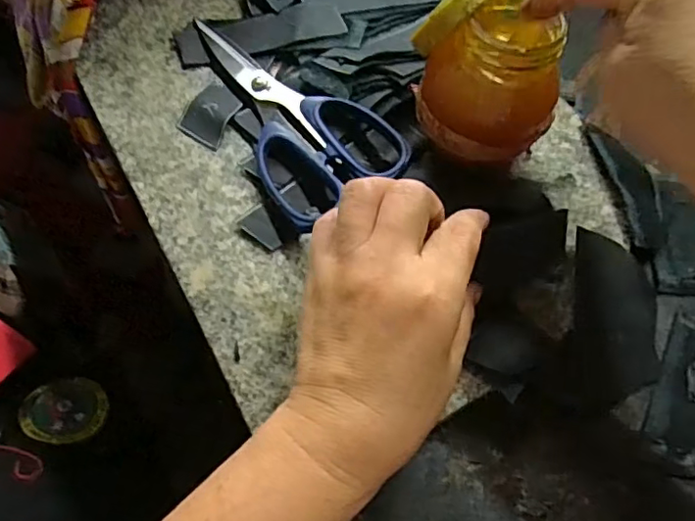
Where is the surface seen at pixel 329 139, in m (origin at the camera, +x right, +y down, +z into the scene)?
(-0.011, -0.071, 0.345)

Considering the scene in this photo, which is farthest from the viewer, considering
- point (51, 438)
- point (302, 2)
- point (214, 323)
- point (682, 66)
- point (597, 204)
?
point (51, 438)

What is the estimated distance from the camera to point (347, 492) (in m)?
0.243

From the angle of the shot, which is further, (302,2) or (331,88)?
(302,2)

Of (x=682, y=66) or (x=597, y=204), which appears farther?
(x=597, y=204)

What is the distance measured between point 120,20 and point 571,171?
0.320m

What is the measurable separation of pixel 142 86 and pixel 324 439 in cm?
26.0

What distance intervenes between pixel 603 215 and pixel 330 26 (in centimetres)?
21.0

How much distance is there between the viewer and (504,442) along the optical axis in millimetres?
310

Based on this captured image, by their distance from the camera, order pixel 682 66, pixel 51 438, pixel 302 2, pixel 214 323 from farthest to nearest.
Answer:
pixel 51 438 > pixel 302 2 > pixel 214 323 > pixel 682 66

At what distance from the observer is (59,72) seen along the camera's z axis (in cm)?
39.0

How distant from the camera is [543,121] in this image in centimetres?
33.2

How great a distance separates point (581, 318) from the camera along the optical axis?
326 millimetres

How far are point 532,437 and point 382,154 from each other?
17.6cm

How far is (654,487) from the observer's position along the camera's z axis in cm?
30.2

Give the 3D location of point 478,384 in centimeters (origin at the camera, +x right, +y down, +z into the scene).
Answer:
(6.5, 6.2, 30.4)

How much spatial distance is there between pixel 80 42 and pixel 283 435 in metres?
0.292

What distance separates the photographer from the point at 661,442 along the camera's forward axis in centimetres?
31.3

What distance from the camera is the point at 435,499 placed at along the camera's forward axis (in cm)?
29.6

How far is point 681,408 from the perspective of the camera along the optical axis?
32.2 cm

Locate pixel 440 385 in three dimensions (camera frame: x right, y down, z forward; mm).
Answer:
(38, 52, 254)

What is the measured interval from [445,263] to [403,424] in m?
0.068

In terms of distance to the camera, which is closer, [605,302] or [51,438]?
[605,302]
